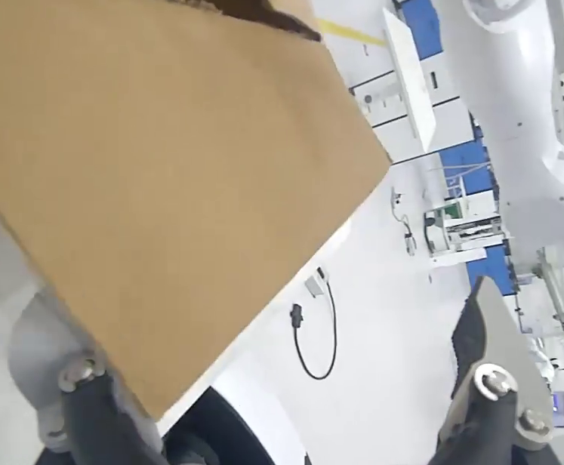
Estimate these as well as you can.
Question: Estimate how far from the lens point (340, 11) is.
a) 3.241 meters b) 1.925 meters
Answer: a) 3.241 meters

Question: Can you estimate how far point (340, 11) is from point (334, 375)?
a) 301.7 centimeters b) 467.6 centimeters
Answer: a) 301.7 centimeters

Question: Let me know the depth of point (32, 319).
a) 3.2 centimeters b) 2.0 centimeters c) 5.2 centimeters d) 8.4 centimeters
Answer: d) 8.4 centimeters

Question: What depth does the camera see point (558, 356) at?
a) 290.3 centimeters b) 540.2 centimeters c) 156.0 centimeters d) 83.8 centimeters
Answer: b) 540.2 centimeters

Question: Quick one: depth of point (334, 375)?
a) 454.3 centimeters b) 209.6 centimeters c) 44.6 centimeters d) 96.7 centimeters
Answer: b) 209.6 centimeters

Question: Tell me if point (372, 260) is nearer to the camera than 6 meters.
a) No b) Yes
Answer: b) Yes

